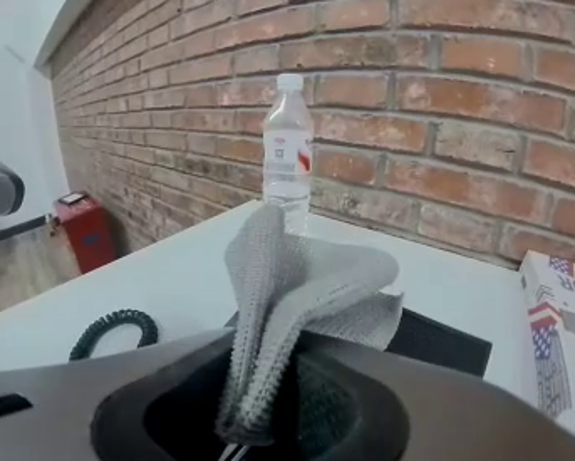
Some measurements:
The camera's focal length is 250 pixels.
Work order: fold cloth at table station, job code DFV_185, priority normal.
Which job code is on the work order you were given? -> The job code on the work order is DFV_185.
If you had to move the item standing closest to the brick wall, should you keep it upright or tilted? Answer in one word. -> Upright
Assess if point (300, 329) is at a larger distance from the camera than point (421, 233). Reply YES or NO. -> NO.
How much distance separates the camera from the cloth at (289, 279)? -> 10.7 centimeters.
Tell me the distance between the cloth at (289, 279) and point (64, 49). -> 198.9 centimeters.
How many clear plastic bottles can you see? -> Just one
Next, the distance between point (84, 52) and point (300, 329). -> 150.6 centimeters.
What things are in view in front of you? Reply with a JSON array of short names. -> ["grey cloth", "plastic bottle", "black coiled cord", "flat black object", "box with flag pattern", "red box", "white table", "brick wall"]
